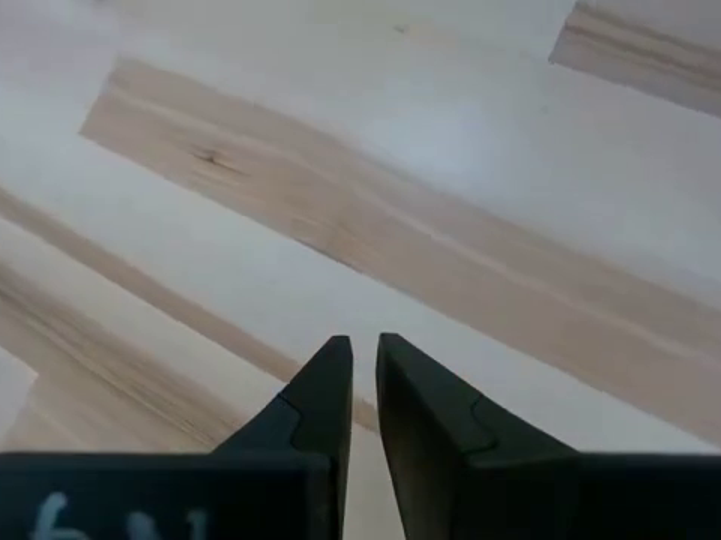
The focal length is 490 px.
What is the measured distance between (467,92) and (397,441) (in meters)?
0.120

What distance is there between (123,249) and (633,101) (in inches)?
6.96

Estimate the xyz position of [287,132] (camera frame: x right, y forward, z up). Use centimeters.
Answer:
(-2.6, 17.1, 4.8)

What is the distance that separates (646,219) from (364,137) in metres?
0.090

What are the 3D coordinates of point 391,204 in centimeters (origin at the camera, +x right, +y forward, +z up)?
(1.0, 16.3, 2.1)

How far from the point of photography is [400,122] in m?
0.167

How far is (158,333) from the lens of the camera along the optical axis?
0.167 meters

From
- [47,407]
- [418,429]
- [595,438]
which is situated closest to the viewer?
[418,429]

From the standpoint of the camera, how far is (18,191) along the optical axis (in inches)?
7.18

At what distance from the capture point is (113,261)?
17.3 cm

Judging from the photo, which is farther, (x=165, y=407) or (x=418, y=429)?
(x=165, y=407)

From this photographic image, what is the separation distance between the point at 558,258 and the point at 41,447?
0.613 feet

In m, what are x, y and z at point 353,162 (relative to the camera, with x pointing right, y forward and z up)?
(-0.003, 0.167, 0.036)

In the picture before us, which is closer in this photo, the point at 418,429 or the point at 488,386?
the point at 418,429

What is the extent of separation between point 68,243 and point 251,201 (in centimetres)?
7.4

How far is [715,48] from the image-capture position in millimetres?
160

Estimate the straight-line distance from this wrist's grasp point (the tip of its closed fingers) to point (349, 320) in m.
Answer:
0.050

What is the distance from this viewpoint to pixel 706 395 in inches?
5.70

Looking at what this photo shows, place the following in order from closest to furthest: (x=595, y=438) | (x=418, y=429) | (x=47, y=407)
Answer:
(x=418, y=429) < (x=595, y=438) < (x=47, y=407)

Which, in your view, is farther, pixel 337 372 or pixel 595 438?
pixel 595 438

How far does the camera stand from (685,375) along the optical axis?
14.6 centimetres

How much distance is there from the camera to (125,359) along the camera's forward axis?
0.167 metres

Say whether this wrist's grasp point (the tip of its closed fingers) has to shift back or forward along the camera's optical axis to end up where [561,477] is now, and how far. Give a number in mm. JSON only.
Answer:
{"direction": "back", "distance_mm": 67}

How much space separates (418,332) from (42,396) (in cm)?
13.7

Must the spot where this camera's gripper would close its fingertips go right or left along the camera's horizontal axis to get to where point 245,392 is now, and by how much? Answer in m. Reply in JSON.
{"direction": "left", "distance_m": 0.038}

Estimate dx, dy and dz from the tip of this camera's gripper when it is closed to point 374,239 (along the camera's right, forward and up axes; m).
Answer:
(0.005, 0.052, 0.029)

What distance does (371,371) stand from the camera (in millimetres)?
157
